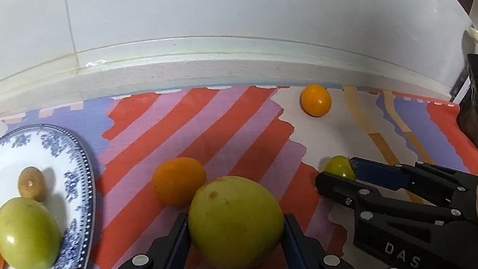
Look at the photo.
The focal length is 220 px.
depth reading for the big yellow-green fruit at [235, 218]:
93 mm
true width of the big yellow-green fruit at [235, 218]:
44 mm
